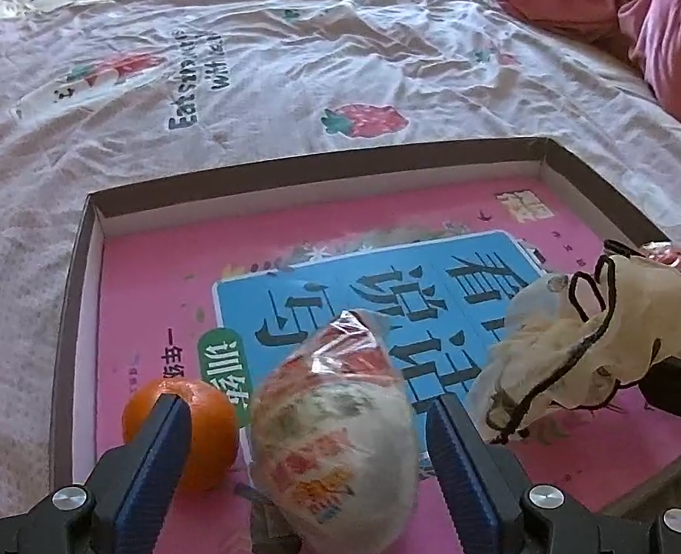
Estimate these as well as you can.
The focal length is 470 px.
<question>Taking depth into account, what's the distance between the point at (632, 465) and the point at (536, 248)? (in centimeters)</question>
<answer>13.6 cm</answer>
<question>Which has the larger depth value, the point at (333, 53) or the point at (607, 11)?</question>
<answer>the point at (607, 11)</answer>
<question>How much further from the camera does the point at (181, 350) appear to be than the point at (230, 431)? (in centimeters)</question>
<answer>5.1 cm</answer>
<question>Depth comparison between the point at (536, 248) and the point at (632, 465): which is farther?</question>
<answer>the point at (536, 248)</answer>
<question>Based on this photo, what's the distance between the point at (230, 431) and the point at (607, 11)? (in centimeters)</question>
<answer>90.9 cm</answer>
